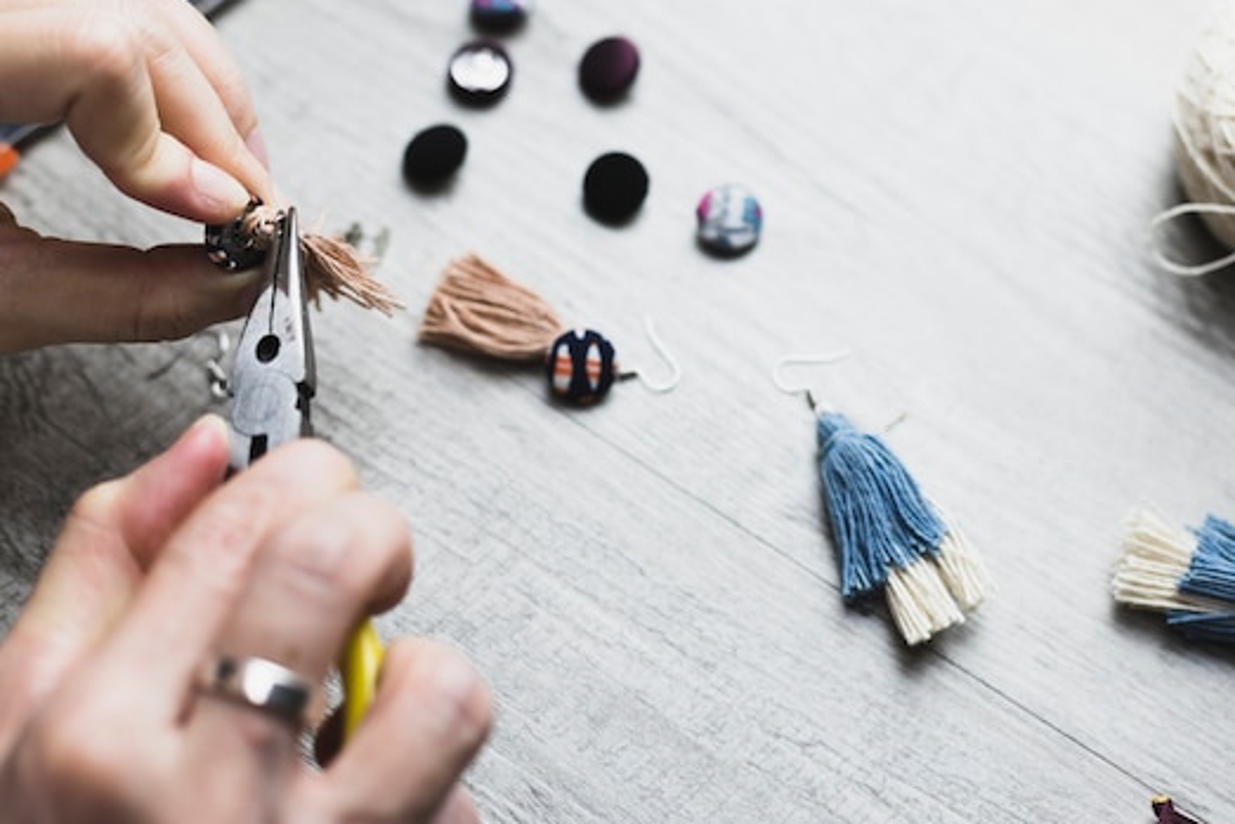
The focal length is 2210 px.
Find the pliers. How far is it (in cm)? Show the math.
Pixel: (286, 416)
Edges: (277, 218), (353, 733)
Apparent size = √((353 − 277)² + (733 − 218)²) = 521 px
True size ≈ 9.5 cm
Depth = focal length × true size / apparent size = 2210 × 9.5 / 521 = 40.3 cm
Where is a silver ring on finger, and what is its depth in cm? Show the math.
Pixel: (265, 688)
Edges: (206, 666), (322, 711)
Apparent size = √((322 − 206)² + (711 − 666)²) = 124 px
True size ≈ 1.9 cm
Depth = focal length × true size / apparent size = 2210 × 1.9 / 124 = 33.9 cm
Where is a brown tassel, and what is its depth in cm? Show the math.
Pixel: (324, 263)
Edges: (244, 216), (400, 308)
Apparent size = √((400 − 244)² + (308 − 216)²) = 181 px
True size ≈ 3.6 cm
Depth = focal length × true size / apparent size = 2210 × 3.6 / 181 = 44.0 cm
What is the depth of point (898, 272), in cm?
48.8
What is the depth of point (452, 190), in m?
0.49
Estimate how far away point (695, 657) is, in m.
0.45
